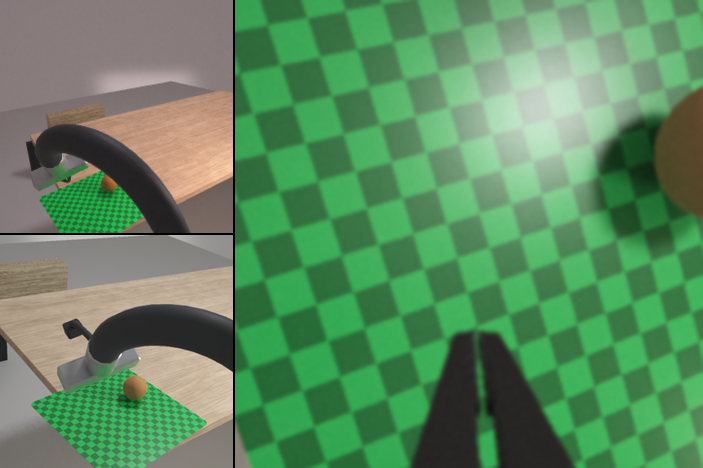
Q1. Pixel (695, 36) is it farther from camera than pixel (421, 272)?
(1) Yes
(2) No
A1. 1

Q2. Which one is closer to the lens, pixel (608, 315) or pixel (322, 393), in this image?
(1) pixel (608, 315)
(2) pixel (322, 393)
A2. 2

Q3. In this photo, does pixel (514, 332) lie less than 10 cm from the point the shot was taken from?
(1) No
(2) Yes
A3. 1

Q4. Camera-to-pixel (425, 81) range?
(1) 26.0 cm
(2) 16.7 cm
A4. 1

